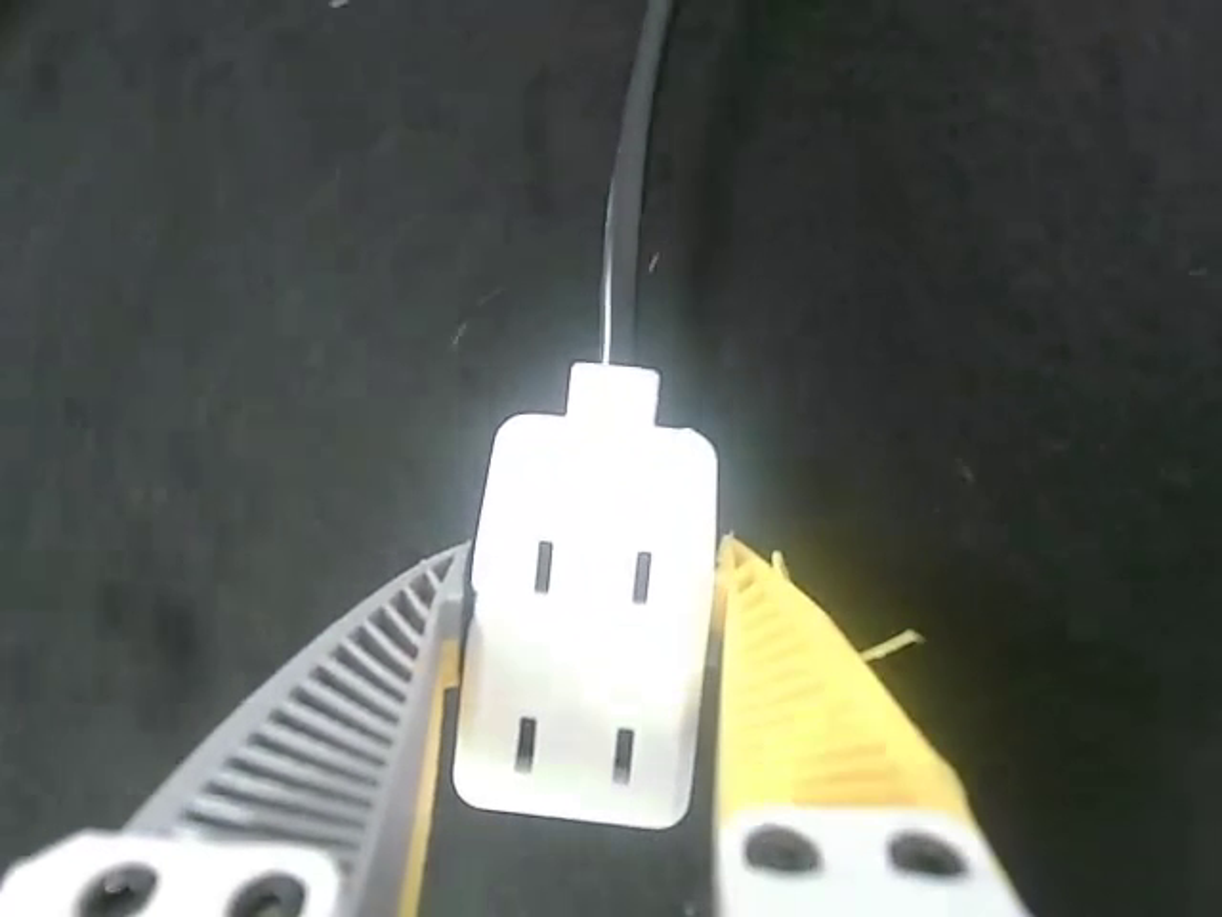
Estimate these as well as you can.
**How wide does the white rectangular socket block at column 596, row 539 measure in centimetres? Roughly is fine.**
3 centimeters

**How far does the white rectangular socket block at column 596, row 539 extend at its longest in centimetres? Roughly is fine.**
6 centimeters

